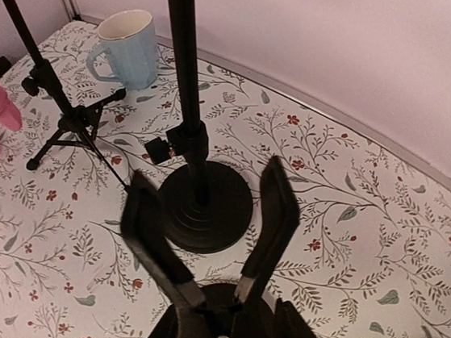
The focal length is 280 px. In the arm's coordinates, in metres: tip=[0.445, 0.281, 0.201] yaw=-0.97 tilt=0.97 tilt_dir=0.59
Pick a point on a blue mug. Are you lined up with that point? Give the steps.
Blue mug: at (121, 47)
Going straight down, the gripper lands at: (230, 315)
Error right in the picture ≈ -0.134 m
Error up in the picture ≈ 0.307 m
Picture right, in the arm's axes = (cos(yaw), sin(yaw)) = (cos(-0.97), sin(-0.97)) = (0.565, -0.825)
Picture up, in the arm's axes = (-sin(yaw), cos(yaw)) = (0.825, 0.565)
Move = error right × picture right + error up × picture up = -0.134 × (0.565, -0.825) + 0.307 × (0.825, 0.565) = (0.178, 0.284) m
New position = tip + move = (0.445, 0.281) + (0.178, 0.284) = (0.623, 0.565) m
Length of the move = √(0.178² + 0.284²) = 0.335 m
Lined up (within 0.02 m)? 0.335 ≥ 0.02, so no
